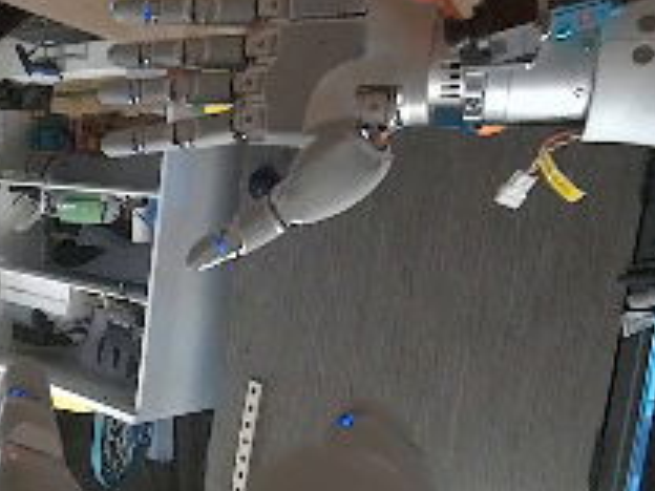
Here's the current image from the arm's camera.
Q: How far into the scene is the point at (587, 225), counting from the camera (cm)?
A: Around 194.7 cm
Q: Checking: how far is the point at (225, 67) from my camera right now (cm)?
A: Around 44.7 cm
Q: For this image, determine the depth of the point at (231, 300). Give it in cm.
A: Around 237.2 cm
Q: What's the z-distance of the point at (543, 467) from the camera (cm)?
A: Around 195.4 cm
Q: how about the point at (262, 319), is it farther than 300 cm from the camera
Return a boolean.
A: False
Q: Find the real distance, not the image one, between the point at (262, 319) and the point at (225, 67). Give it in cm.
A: Around 192.6 cm
